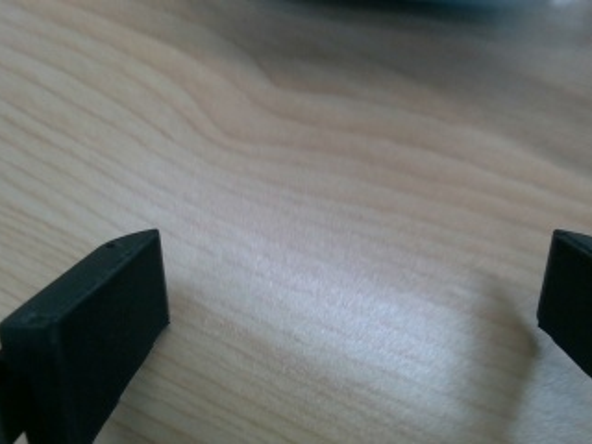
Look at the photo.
1. Are the camera and the point at column 304, row 398 separated by more than 20 cm? Return a boolean.
False
2. Find the real distance, not the image one, between the point at column 531, row 211 and the point at column 467, row 93. (in centimetres)
4.7
3. Please estimate how far the point at column 169, row 137 lies from the point at column 84, row 226. (in centimetres)
3.6
4. How much distance separates the camera from the point at column 148, row 34 (centimetres)?
14.5
5. Give the depth of the point at column 169, row 137 relative to the camera. (in centimetres)
12.6
6. Next, the distance between the point at column 148, row 34 and the point at column 304, row 398. (in centimetres)
13.2
7. Estimate the camera's range to the point at column 531, row 211. (in centimetres)
11.5
